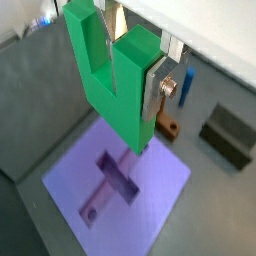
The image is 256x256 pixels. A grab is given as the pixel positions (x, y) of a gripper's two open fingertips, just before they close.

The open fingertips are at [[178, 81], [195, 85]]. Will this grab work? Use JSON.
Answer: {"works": true}

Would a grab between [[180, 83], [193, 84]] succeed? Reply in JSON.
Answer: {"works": true}

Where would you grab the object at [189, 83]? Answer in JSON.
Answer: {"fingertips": [[179, 79], [194, 86]]}

